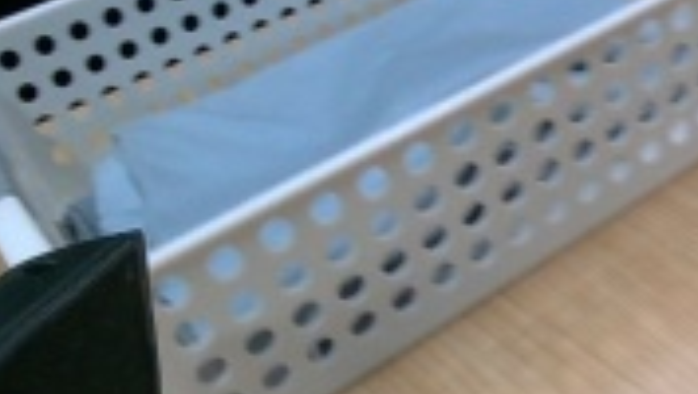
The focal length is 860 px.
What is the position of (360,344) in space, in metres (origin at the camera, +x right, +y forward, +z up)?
(0.004, 0.263, -0.045)

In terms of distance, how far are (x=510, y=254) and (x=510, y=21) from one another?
131 mm

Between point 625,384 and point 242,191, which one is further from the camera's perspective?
point 242,191

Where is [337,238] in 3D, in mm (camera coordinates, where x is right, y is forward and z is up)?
(-2, 240, -12)

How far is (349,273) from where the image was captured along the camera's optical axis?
0.248 m

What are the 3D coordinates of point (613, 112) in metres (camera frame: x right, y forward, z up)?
(0.086, 0.272, 0.028)

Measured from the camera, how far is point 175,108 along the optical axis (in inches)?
15.12

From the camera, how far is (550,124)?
270 millimetres

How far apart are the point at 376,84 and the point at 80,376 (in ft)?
0.855

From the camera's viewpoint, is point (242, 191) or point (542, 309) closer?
point (542, 309)

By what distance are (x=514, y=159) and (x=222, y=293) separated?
9.7 cm

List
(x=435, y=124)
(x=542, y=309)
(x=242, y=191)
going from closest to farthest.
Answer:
(x=435, y=124), (x=542, y=309), (x=242, y=191)

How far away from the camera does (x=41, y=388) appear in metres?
0.073

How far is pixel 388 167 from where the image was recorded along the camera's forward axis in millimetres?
235

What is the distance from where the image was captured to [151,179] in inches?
13.29

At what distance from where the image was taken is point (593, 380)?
0.815ft

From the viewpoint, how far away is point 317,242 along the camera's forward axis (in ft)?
0.776

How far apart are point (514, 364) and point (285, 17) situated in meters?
0.237

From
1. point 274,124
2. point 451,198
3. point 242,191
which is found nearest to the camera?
point 451,198

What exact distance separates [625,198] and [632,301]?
0.045 metres

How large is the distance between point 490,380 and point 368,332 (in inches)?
1.59

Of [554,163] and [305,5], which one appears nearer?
[554,163]

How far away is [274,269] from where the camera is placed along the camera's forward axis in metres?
0.233
